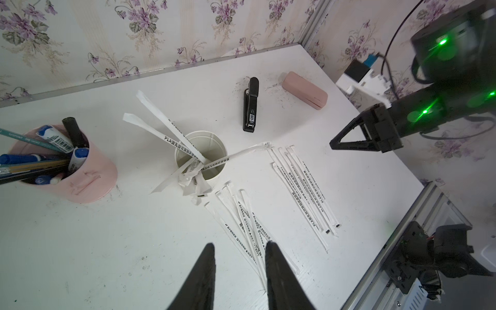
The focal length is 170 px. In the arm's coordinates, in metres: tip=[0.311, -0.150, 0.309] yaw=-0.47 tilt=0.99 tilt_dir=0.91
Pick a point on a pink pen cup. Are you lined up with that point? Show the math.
Pink pen cup: pixel (88, 177)
Where the gripper would land, going straight down: (205, 253)
Error right in the image ≈ -0.197 m
Error up in the image ≈ 0.101 m
Image right, in the arm's axes = (cos(yaw), sin(yaw)) = (cos(-0.47), sin(-0.47)) = (0.892, -0.453)
Image up, in the arm's axes = (-sin(yaw), cos(yaw)) = (0.453, 0.892)
Move = error right × image right + error up × image up = -0.197 × (0.892, -0.453) + 0.101 × (0.453, 0.892) = (-0.130, 0.179) m
Goal = tip + move = (0.311, -0.150) + (-0.130, 0.179) = (0.181, 0.029) m
Distance to move = √((-0.130)² + 0.179²) = 0.221 m
Lined up (within 0.02 m)? 0.221 ≥ 0.02, so no
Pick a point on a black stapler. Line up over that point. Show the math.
Black stapler: pixel (250, 105)
Where the gripper would land, going straight down: (205, 253)
Error right in the image ≈ 0.088 m
Error up in the image ≈ 0.342 m
Image right, in the arm's axes = (cos(yaw), sin(yaw)) = (cos(-0.47), sin(-0.47)) = (0.892, -0.453)
Image up, in the arm's axes = (-sin(yaw), cos(yaw)) = (0.453, 0.892)
Move = error right × image right + error up × image up = 0.088 × (0.892, -0.453) + 0.342 × (0.453, 0.892) = (0.233, 0.265) m
Goal = tip + move = (0.311, -0.150) + (0.233, 0.265) = (0.544, 0.115) m
Distance to move = √(0.233² + 0.265²) = 0.353 m
Lined up to begin with (within 0.02 m)? 0.353 ≥ 0.02, so no
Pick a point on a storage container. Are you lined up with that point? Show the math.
Storage container: pixel (211, 145)
Where the gripper would land, going straight down: (205, 253)
Error right in the image ≈ -0.011 m (measured parallel to the ground, though from here the point appears right of the landing spot)
Error up in the image ≈ 0.183 m
Image right, in the arm's axes = (cos(yaw), sin(yaw)) = (cos(-0.47), sin(-0.47)) = (0.892, -0.453)
Image up, in the arm's axes = (-sin(yaw), cos(yaw)) = (0.453, 0.892)
Move = error right × image right + error up × image up = -0.011 × (0.892, -0.453) + 0.183 × (0.453, 0.892) = (0.073, 0.168) m
Goal = tip + move = (0.311, -0.150) + (0.073, 0.168) = (0.384, 0.018) m
Distance to move = √(0.073² + 0.168²) = 0.183 m
Lined up (within 0.02 m)? 0.183 ≥ 0.02, so no
